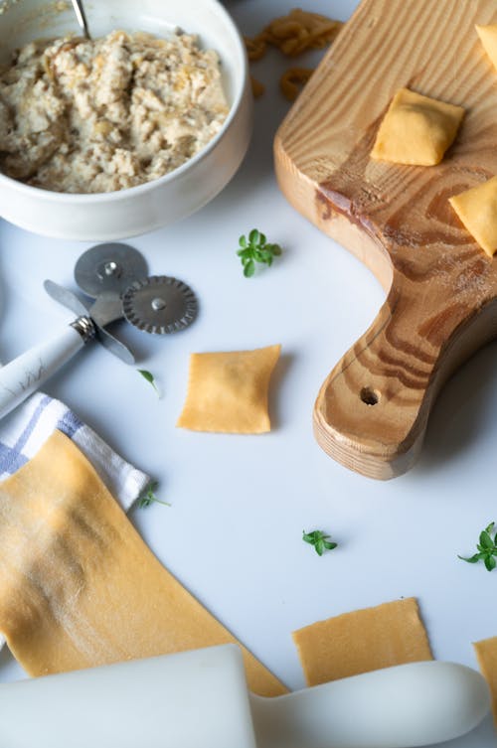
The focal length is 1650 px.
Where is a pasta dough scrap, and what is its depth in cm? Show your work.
Pixel: (363, 642)
Edges: (300, 657), (423, 627)
Size in the image = sqrt((423 - 300)**2 + (657 - 627)**2) = 127 px
True size ~ 5.8 cm
Distance = focal length * true size / size in the image = 1650 * 5.8 / 127 = 75.4 cm
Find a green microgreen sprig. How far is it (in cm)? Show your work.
Pixel: (256, 251)
Edges: (244, 274), (266, 241)
Size in the image = sqrt((266 - 244)**2 + (274 - 241)**2) = 40 px
True size ~ 2.1 cm
Distance = focal length * true size / size in the image = 1650 * 2.1 / 40 = 86.6 cm
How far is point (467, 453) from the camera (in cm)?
79.9
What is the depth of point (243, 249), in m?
0.859
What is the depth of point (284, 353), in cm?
83.3
